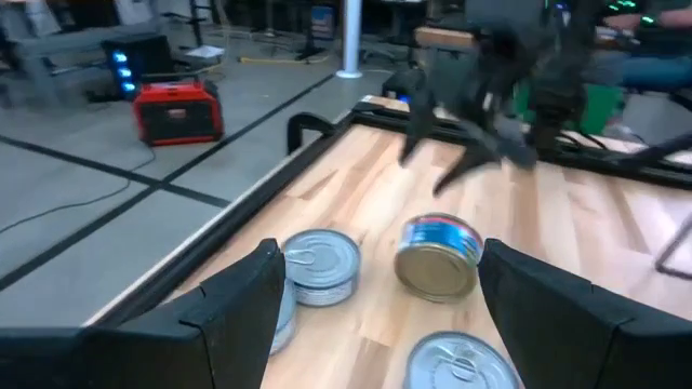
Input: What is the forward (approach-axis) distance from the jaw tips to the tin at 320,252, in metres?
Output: Roughly 0.238 metres.
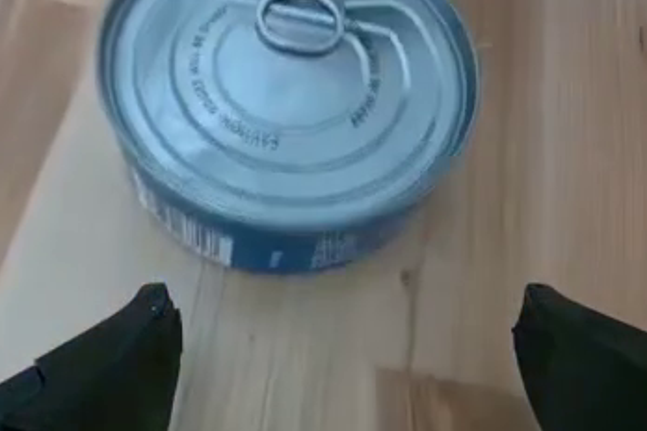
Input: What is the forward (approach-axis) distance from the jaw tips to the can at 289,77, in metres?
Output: Roughly 0.046 metres.
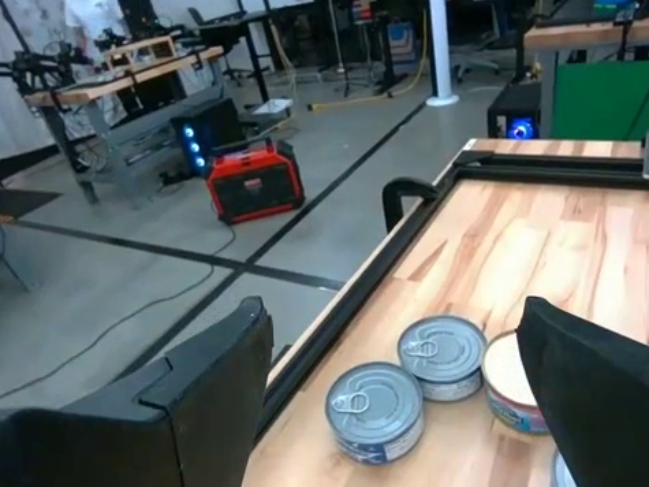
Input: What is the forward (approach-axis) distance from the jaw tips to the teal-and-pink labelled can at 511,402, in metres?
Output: Roughly 0.199 metres.
